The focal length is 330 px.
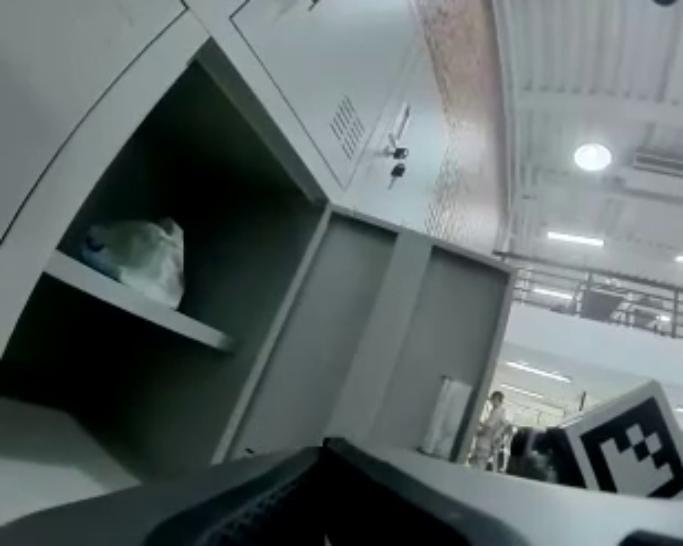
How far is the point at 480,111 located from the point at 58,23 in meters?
3.45

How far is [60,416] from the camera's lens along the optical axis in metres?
0.35

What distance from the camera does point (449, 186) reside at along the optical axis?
2.36 metres

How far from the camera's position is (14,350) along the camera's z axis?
38.6 cm

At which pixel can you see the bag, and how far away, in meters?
(135, 257), 0.329 meters

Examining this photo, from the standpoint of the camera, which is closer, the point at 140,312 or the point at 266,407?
the point at 140,312

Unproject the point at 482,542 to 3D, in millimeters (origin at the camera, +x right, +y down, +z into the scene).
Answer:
(27, 51, 50)

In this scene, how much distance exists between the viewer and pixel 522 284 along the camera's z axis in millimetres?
4864

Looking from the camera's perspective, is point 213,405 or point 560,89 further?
point 560,89

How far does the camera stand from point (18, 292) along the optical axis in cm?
15.6

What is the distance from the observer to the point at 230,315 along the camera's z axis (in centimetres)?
41.1

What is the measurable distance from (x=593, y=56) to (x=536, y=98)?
1.05 meters

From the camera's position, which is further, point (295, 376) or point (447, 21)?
point (447, 21)

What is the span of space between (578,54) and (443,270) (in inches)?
189.11

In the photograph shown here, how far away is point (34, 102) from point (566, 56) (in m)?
5.16

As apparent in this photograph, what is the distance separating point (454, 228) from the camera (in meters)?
2.67

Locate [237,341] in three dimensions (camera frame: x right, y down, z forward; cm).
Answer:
(-12.7, 8.4, 39.0)

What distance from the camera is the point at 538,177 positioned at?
17.295 ft
